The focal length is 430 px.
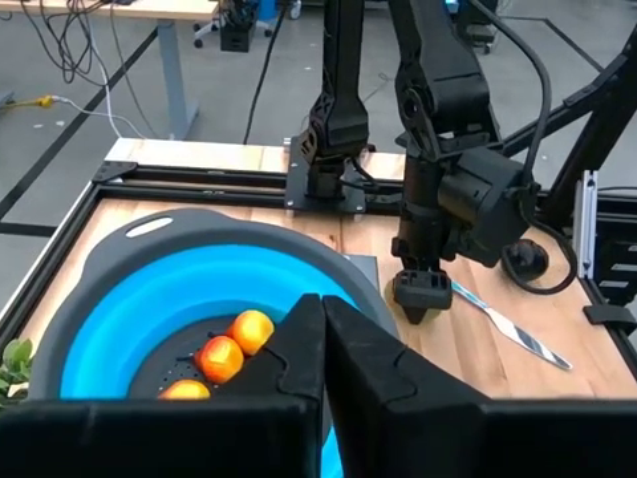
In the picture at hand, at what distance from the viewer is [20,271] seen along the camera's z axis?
1.602 metres

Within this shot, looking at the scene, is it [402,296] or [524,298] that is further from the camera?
[524,298]

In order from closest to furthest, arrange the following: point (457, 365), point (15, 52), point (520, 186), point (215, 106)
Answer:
point (520, 186) < point (457, 365) < point (215, 106) < point (15, 52)

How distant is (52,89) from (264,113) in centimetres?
141.8

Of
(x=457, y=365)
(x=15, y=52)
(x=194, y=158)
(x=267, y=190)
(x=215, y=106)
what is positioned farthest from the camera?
(x=15, y=52)

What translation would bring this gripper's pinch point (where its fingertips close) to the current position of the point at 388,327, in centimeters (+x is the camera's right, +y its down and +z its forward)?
(3.9, 3.2, 14.5)

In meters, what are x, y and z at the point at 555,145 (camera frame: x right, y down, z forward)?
(1.327, -0.527, 2.526)

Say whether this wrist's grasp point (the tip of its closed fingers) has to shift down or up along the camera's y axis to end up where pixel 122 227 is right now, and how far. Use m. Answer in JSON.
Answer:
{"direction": "up", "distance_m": 0.028}

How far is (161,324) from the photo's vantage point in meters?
0.301

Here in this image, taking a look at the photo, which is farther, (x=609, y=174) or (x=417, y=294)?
(x=609, y=174)

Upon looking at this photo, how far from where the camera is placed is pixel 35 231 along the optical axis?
176.9 cm

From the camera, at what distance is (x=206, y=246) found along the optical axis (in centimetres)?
30.1

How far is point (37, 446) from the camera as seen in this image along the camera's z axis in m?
0.033

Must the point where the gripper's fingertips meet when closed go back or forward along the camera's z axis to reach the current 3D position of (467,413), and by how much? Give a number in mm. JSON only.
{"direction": "back", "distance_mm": 71}

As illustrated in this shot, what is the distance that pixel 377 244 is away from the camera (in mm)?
646

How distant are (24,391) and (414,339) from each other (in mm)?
411

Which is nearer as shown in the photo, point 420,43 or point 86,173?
point 420,43

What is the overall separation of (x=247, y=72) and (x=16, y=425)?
3273 millimetres

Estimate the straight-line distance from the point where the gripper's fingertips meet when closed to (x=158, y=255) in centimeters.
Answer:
20.9

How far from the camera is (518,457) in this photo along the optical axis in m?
0.037

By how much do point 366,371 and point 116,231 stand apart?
0.848 feet

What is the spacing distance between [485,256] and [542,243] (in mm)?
304

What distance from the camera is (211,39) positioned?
3.413 m

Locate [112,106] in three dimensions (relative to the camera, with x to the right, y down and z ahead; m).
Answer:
(-1.283, -0.820, 2.565)

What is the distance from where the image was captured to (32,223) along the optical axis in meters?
1.802

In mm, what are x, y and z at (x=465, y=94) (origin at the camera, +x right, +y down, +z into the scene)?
(130, -129, 397)

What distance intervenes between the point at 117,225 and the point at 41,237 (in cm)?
143.4
